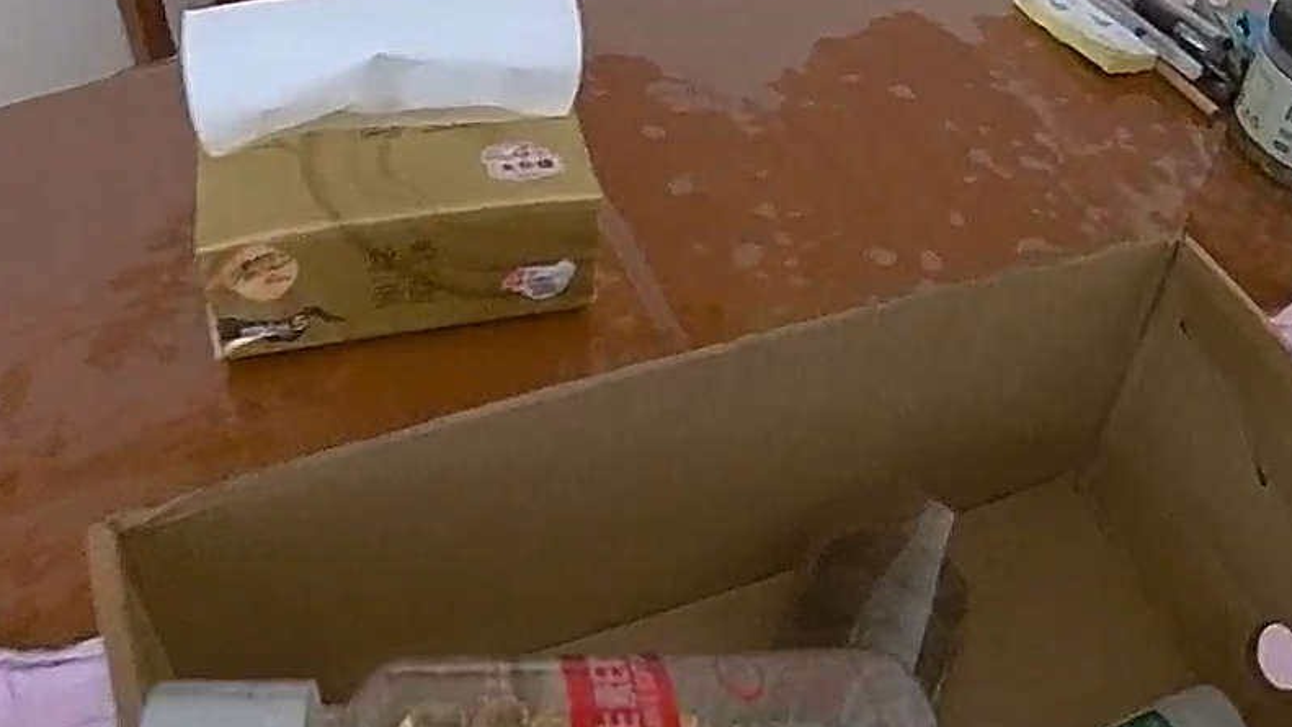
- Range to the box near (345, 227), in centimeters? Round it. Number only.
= 37
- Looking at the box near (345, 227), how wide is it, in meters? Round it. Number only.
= 0.07
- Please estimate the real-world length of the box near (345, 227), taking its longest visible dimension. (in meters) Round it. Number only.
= 0.13
